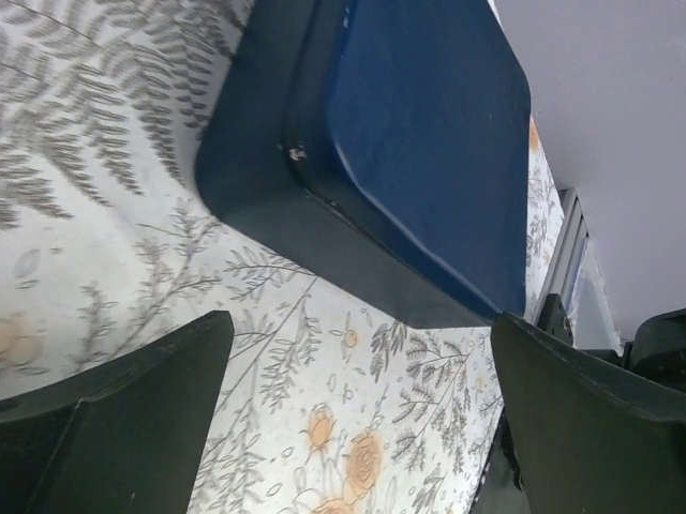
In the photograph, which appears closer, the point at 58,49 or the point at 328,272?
the point at 58,49

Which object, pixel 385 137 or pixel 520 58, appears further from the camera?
pixel 520 58

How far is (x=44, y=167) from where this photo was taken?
0.147 metres

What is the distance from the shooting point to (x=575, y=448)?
0.288 ft

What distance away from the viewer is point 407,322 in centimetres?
27.2

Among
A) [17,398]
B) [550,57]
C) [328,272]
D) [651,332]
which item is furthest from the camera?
[550,57]

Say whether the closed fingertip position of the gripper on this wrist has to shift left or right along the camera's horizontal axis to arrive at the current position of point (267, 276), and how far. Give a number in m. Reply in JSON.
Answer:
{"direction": "left", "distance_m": 0.039}

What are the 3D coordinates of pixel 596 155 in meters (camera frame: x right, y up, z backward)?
(0.333, 0.133, -0.584)

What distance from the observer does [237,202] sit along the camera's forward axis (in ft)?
0.582

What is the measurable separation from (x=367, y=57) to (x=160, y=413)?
13.2 centimetres

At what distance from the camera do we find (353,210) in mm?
159

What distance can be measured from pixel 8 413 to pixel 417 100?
170 mm

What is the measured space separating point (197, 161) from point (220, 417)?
0.100 metres

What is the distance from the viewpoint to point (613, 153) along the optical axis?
22.55 inches

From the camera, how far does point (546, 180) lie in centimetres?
53.1

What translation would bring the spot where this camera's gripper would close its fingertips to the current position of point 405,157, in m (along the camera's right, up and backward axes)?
(0.018, 0.059, -0.030)

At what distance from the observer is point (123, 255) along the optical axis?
161 millimetres

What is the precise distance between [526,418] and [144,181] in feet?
0.485

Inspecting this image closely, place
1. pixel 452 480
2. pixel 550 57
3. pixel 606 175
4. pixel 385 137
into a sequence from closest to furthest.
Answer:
pixel 385 137
pixel 452 480
pixel 550 57
pixel 606 175

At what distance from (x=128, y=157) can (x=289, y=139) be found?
62mm

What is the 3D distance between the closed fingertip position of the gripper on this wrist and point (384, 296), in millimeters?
87

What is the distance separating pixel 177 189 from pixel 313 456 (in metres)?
0.132

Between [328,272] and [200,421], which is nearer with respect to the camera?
[200,421]

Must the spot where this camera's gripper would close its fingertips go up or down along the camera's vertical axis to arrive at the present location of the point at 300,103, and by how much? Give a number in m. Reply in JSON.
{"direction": "up", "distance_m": 0.070}

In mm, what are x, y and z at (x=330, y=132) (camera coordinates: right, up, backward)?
(-4, 39, -145)

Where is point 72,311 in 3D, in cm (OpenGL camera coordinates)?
(-8.4, -1.7, -14.7)

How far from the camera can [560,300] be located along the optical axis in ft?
1.577
